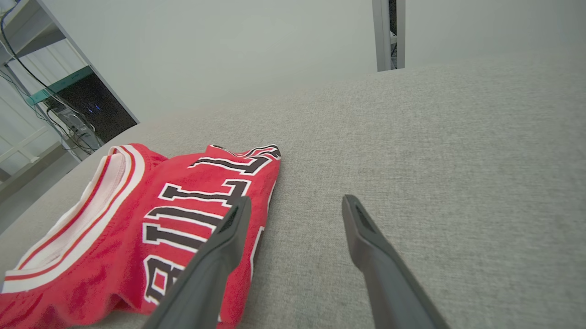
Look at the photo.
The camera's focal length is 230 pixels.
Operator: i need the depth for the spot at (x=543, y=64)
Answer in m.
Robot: 0.216 meters
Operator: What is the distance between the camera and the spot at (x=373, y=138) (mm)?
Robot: 205 millimeters
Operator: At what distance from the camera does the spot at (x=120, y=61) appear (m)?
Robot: 0.738 meters
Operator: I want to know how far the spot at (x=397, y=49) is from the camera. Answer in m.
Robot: 0.542 meters
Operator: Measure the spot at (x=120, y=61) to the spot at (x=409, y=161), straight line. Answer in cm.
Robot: 95.8 centimeters
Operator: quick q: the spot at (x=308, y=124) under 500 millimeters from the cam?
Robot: yes
